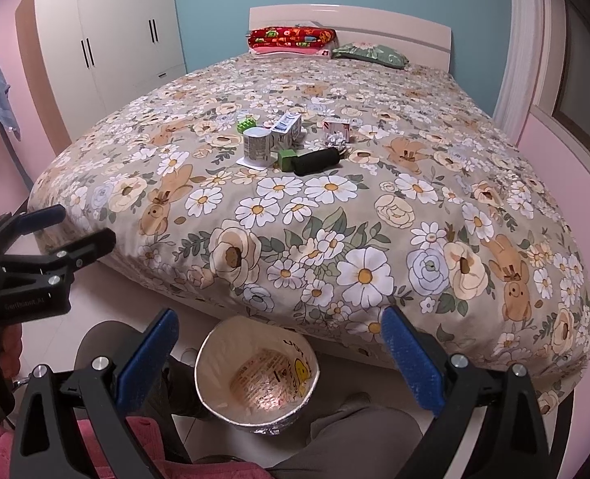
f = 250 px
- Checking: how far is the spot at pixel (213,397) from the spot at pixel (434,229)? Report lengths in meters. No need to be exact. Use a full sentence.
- The Euclidean distance from the spot at pixel (213,397) to the spot at pixel (434,229) measures 0.54 meters.
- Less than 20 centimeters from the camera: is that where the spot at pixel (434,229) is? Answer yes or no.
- No.
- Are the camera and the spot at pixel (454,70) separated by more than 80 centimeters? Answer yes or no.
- Yes.
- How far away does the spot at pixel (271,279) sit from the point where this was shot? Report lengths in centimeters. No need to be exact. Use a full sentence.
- From where the picture was taken, the spot at pixel (271,279) is about 34 centimeters away.
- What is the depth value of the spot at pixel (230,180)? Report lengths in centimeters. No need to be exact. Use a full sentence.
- The depth of the spot at pixel (230,180) is 40 centimeters.
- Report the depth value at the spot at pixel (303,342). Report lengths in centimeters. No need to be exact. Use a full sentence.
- From the lens, the spot at pixel (303,342) is about 50 centimeters away.
